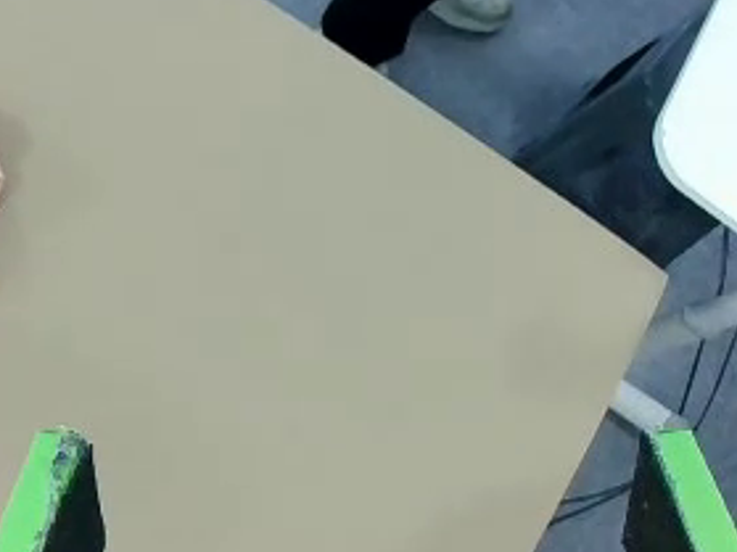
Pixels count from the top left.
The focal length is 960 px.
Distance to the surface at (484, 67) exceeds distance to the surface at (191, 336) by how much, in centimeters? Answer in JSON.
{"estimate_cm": 116.3}
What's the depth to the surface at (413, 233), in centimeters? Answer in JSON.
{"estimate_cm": 75.0}
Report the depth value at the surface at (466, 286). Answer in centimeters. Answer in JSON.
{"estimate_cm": 74.9}
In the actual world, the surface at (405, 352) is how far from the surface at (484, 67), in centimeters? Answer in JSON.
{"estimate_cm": 123.9}
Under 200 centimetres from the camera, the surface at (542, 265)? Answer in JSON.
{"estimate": true}
